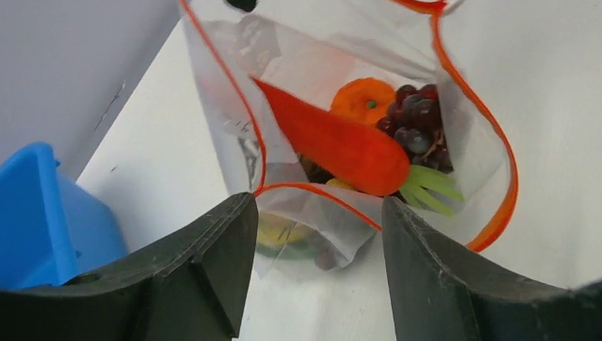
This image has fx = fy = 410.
The distance from the camera to the point at column 128, row 320 comes out to 0.061 metres.
The front-to-back separation from the point at column 515, row 3 back to the point at column 75, row 143 is 0.259 metres.
Out of the point at column 279, row 298 and the point at column 101, row 36, the one further from the camera is the point at column 101, row 36.
Between the point at column 539, row 143 and the point at column 171, row 324, the one closer to the camera is the point at column 171, row 324.
